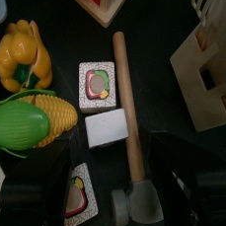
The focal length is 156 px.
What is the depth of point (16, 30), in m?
0.156
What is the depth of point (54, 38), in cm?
19.2
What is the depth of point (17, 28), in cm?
15.9
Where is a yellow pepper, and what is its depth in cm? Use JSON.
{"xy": [22, 53], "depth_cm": 13.8}
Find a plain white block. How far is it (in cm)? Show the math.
Location: (106, 129)
Opposite edges: (87, 132), (125, 123)
Size in the image = √((125 − 87)² + (132 − 123)²) = 39 px
Real size ≈ 3.6 cm
Depth = focal length × real size / size in the image = 156 × 3.6 / 39 = 14.4 cm
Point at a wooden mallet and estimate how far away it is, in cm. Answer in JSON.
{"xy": [127, 105], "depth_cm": 16.7}
